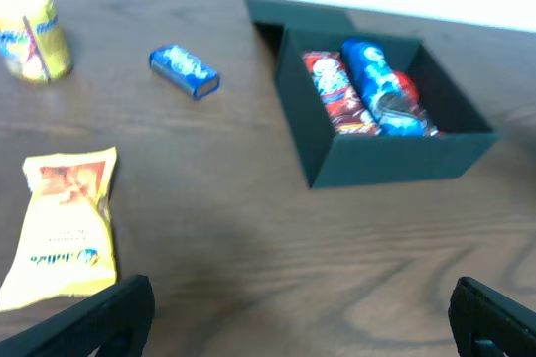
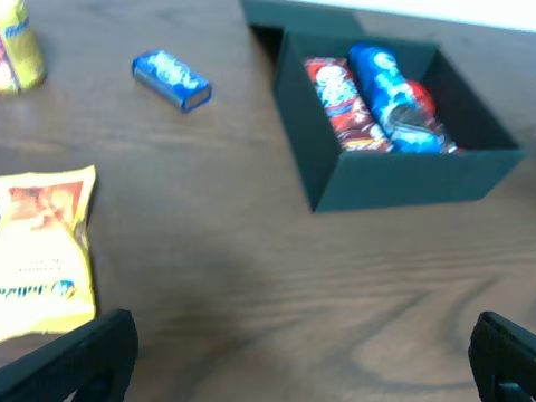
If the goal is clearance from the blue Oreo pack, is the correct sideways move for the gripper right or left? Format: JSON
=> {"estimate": "right"}
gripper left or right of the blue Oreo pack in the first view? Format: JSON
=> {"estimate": "right"}
